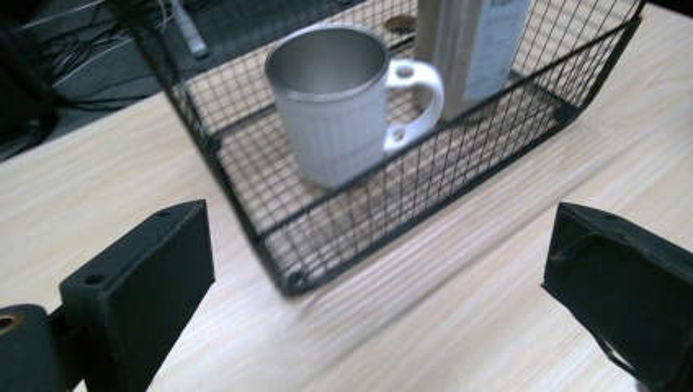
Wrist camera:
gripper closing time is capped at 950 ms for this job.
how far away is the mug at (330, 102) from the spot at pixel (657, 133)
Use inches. About 12 inches apart.
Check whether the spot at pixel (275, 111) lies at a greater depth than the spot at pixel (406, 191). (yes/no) yes
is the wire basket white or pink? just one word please black
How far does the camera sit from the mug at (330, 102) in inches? The depth is 9 inches.
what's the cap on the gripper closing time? 950 ms
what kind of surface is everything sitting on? a light wood-grain tabletop
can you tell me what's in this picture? a gripper's two black fingers are open in front of a black wire basket that holds a pale mug and a metallic container.
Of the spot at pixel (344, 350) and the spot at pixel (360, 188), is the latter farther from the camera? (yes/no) yes
